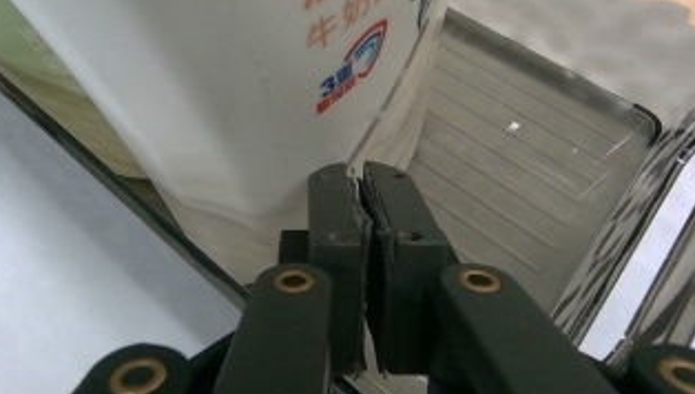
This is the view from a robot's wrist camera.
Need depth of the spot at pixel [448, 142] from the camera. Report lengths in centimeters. 18.2
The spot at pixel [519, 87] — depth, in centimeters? 19.1
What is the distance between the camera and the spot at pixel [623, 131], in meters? 0.183
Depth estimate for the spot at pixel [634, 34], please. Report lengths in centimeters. 16.7
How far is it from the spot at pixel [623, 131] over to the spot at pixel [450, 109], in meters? 0.063
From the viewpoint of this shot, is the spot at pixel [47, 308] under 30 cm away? yes
